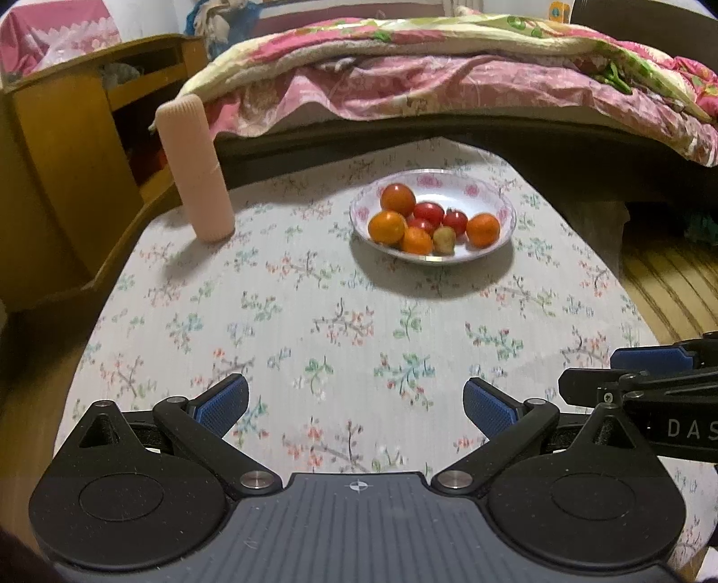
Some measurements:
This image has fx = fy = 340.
Please report the distance between the lens and pixel x=508, y=332. (Unit: mm) -> 269
What's the distance from my viewpoint to pixel x=133, y=406 (mm)? -> 240
I need to know which of pixel x=210, y=300 and pixel x=308, y=35 is farther from the camera. -> pixel x=308, y=35
depth of pixel x=258, y=451
(Unit: mm) -> 218
Need depth of pixel x=260, y=325 from the camera. (Unit: mm) -> 301
At what distance from the camera does pixel x=94, y=209 appear (mm)? -> 588
How far are pixel x=260, y=325 and pixel x=210, y=300 from each other (mm)? -> 74
